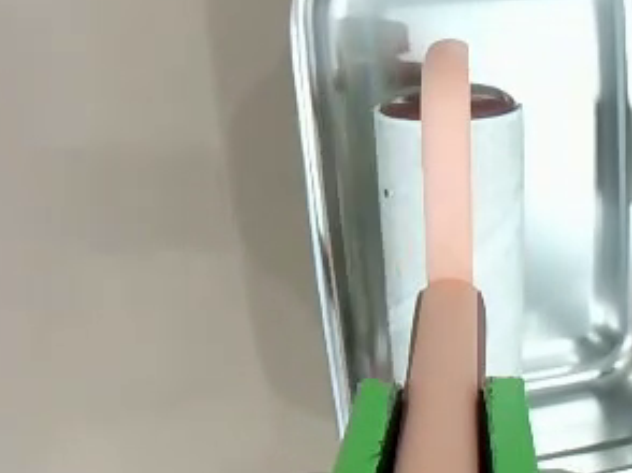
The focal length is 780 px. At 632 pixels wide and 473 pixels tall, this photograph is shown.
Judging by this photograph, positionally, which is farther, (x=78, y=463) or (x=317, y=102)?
(x=78, y=463)

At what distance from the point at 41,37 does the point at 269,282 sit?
0.382ft

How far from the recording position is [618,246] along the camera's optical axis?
27.3 cm

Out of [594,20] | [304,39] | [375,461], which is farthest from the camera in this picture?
[594,20]

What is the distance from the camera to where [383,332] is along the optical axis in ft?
0.91

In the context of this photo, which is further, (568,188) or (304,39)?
(568,188)

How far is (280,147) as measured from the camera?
263 millimetres

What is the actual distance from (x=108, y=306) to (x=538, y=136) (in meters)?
0.17

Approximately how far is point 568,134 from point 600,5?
0.05 meters

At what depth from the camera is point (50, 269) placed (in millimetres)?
274

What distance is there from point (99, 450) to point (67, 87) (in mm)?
141

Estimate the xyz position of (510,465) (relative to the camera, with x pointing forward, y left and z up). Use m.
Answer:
(0.117, -0.030, -0.036)

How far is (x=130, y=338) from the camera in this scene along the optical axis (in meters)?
0.28

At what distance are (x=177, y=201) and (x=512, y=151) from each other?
0.12 metres

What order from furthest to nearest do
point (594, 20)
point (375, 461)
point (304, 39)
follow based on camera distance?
point (594, 20) → point (304, 39) → point (375, 461)

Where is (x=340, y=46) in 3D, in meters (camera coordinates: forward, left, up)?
(0.249, -0.007, 0.062)

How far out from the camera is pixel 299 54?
197 millimetres

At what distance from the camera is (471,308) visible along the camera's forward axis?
17.1 centimetres

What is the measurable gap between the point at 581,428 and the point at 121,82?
20.1 centimetres

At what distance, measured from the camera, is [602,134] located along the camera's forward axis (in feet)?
0.86

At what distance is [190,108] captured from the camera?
10.16 inches

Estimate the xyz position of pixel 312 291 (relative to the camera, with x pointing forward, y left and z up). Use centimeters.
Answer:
(27.8, 0.1, -1.9)

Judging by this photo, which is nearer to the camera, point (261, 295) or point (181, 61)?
point (181, 61)
